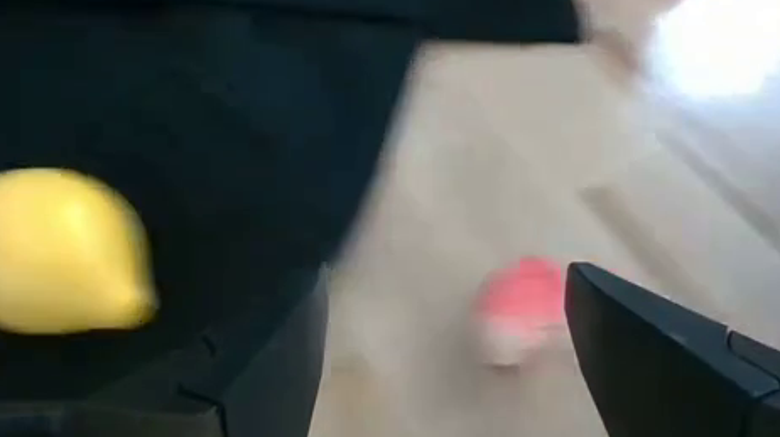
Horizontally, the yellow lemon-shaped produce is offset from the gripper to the left.
